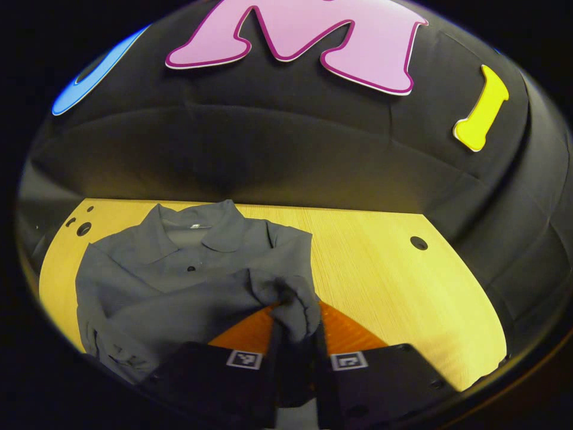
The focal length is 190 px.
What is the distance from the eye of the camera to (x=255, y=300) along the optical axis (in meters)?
0.228

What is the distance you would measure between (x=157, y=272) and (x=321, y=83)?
1.296 feet

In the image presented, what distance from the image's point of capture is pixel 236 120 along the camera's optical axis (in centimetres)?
24.2

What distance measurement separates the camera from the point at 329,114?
241 mm

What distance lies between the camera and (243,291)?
0.777ft

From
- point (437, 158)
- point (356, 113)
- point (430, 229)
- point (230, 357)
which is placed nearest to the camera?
point (230, 357)

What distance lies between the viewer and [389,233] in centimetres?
39.5

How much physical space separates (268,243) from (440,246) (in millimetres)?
429

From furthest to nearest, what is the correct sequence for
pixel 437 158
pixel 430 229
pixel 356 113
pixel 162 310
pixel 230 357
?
pixel 430 229 > pixel 437 158 > pixel 356 113 > pixel 162 310 > pixel 230 357

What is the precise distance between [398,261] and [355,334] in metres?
0.309

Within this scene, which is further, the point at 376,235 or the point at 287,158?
the point at 376,235

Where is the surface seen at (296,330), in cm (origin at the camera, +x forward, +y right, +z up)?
(9.3, 0.4, -7.7)

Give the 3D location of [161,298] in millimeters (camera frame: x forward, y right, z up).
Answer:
(197, -175, -126)

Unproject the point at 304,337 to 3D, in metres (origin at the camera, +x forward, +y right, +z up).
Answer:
(0.088, 0.009, -0.079)

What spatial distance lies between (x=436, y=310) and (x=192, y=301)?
39.4 centimetres

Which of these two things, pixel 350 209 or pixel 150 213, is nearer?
pixel 150 213

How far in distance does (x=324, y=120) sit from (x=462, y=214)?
54.2cm

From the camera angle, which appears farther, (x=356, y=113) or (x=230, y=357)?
(x=356, y=113)

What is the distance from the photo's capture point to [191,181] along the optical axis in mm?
335

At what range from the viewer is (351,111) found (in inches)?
9.27

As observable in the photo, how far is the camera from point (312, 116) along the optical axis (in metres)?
0.245

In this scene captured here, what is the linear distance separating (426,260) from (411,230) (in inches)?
4.26

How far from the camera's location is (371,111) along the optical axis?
0.232 meters
